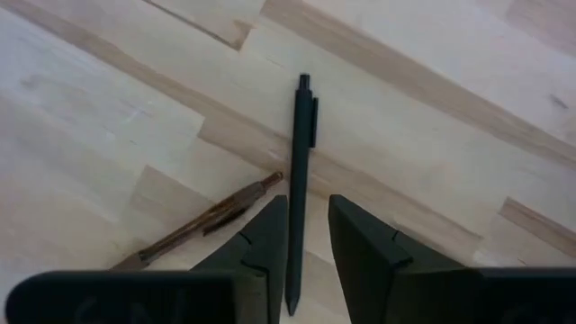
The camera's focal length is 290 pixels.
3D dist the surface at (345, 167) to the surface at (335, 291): 7.9cm
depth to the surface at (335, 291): 18.5cm
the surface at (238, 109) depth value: 17.9cm
